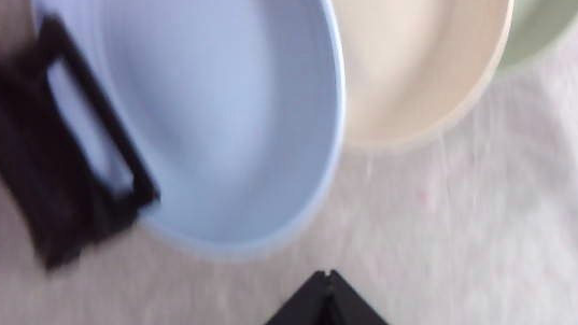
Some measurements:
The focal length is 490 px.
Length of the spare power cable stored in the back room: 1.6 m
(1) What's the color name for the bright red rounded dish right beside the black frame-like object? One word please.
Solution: Blue
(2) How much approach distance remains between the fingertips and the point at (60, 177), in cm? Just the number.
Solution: 14.8
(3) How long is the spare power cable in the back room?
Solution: The spare power cable is 1.6 m long.
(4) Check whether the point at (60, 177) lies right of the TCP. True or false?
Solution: False
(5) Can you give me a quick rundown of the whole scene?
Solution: Three rounded, bowl-like dishes in pale blue, cream and green sit along the upper part of a light, mottled surface. A black object with a frame-like opening overlaps the left side of the blue one, and a dark pointed shape pokes in at the bottom edge. The whole image is fairly blurry.
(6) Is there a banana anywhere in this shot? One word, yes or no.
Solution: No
